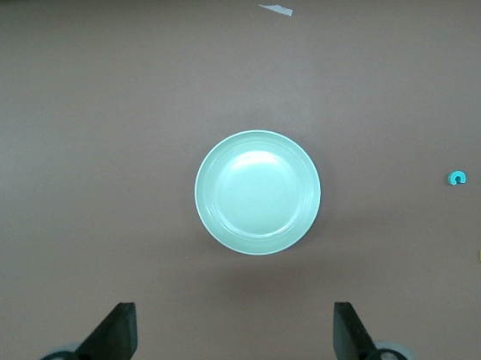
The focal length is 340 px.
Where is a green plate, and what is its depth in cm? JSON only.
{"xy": [257, 186], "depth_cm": 54.3}
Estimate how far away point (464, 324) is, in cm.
55.3
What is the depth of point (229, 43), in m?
0.54
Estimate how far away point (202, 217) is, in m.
0.54
